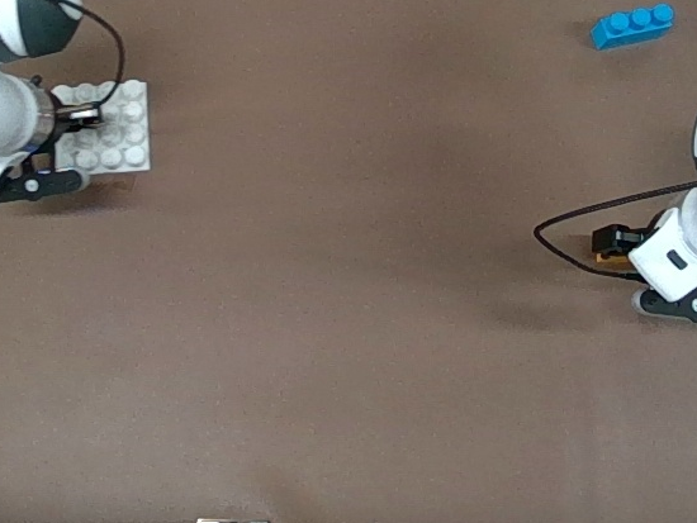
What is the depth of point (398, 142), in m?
1.126
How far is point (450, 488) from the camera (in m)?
0.986
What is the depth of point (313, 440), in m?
1.001
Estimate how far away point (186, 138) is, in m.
1.132
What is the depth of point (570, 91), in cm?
114.6
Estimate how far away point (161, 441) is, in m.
1.001
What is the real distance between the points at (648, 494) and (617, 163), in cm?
41.6
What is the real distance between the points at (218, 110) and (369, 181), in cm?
22.8
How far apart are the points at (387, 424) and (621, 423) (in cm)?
28.5
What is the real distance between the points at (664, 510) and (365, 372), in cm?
37.9
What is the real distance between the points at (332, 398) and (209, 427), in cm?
15.5
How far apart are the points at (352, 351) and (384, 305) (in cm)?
7.1
